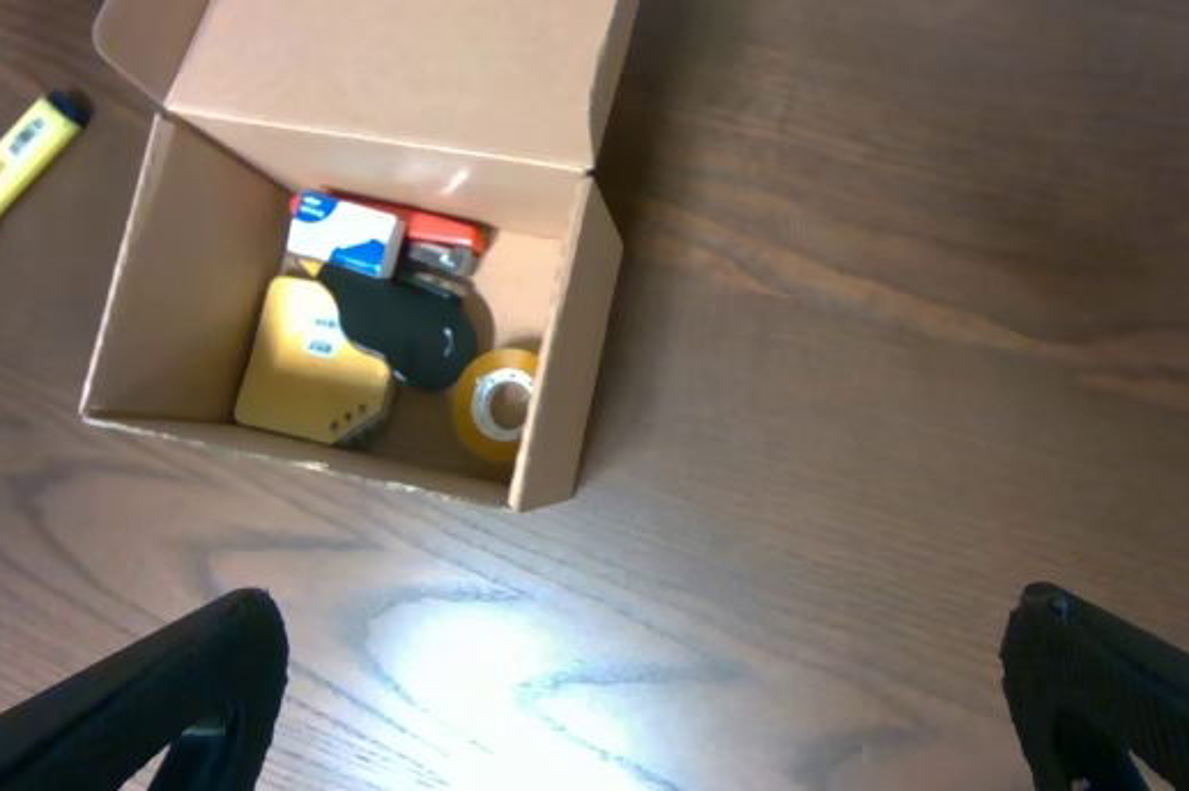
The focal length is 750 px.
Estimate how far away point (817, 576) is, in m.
0.357
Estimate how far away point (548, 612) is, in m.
0.370
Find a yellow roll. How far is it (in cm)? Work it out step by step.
Location: (507, 366)
Edges: (476, 454), (503, 350)
Span in the image = sqrt((503 - 476)^2 + (454 - 350)^2) = 107 px
Real span ≈ 5.3 cm
Depth = focal length * real span / span in the image = 750 * 5.3 / 107 = 37.1 cm
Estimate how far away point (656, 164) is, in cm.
39.1
